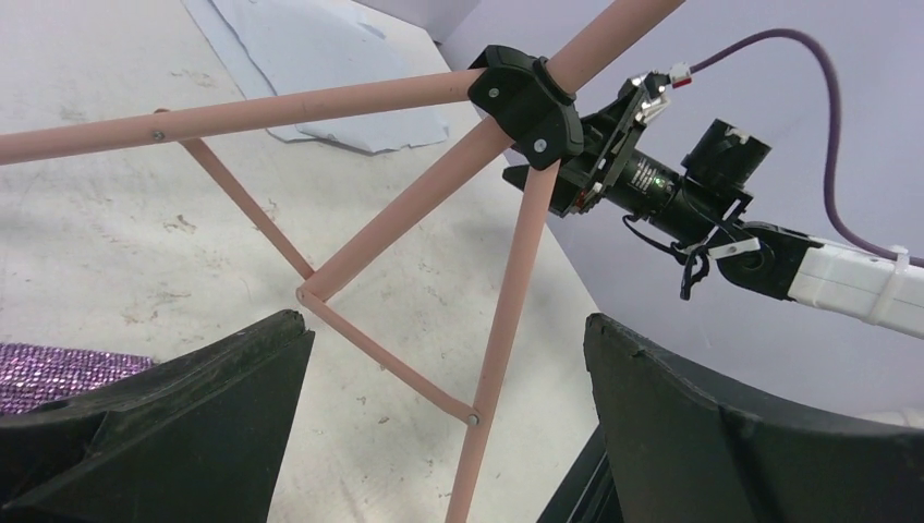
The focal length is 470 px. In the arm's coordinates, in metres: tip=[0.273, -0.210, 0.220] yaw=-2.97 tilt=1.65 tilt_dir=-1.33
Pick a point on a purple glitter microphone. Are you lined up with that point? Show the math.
Purple glitter microphone: at (46, 373)
Where the gripper would land if lowered vertically: (187, 491)
Gap right in the image ~ -0.087 m
Gap up in the image ~ 0.018 m
Image right, in the arm's axes = (cos(yaw), sin(yaw)) = (cos(-2.97), sin(-2.97)) = (-0.985, -0.171)
Image up, in the arm's axes = (-sin(yaw), cos(yaw)) = (0.171, -0.985)
Move = gap right * image right + gap up * image up = -0.087 * (-0.985, -0.171) + 0.018 * (0.171, -0.985) = (0.089, -0.003) m
Target = tip + move = (0.273, -0.210) + (0.089, -0.003) = (0.362, -0.213) m
Distance to move = sqrt(0.089**2 + (-0.003)**2) = 0.089 m
Lined up (within 0.02 m)? 0.089 >= 0.02, so no
